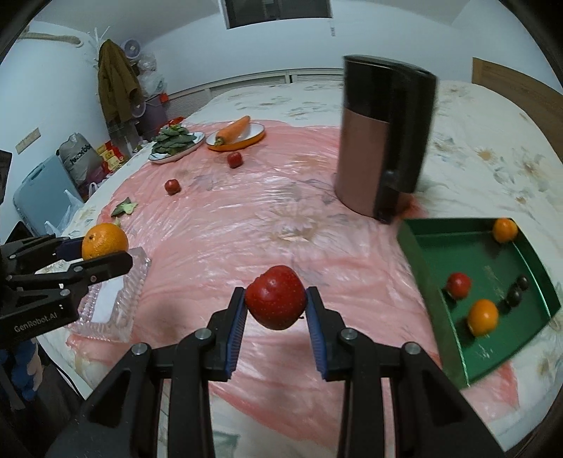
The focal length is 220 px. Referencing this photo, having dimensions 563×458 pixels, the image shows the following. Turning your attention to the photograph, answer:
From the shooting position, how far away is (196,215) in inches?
13.64

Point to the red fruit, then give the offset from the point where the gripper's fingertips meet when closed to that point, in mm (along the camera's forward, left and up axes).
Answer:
(275,298), offset (-31, 1, 8)

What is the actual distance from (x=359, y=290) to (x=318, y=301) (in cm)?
13.0

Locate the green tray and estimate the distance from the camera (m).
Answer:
[454,232], 0.254 m

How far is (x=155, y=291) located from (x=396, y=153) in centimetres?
35.9

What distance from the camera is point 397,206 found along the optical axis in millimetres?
293

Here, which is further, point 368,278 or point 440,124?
point 440,124

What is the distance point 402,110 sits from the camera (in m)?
0.186

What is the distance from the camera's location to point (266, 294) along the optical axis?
99mm

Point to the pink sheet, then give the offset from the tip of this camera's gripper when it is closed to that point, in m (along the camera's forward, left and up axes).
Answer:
(246, 225), offset (0.181, 0.043, 0.052)

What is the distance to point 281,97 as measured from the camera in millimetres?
916

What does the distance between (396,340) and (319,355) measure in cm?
13.9

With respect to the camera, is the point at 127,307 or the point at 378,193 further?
the point at 378,193

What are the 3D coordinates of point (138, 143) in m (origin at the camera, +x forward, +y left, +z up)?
(1.651, 1.322, 0.904)

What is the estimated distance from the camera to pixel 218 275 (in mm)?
250

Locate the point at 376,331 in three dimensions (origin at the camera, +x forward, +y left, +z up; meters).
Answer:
(0.175, -0.096, -0.089)

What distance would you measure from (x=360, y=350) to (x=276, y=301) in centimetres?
4.5

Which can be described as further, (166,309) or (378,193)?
(378,193)

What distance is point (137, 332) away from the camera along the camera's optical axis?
0.206 metres

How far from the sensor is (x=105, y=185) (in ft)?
1.879
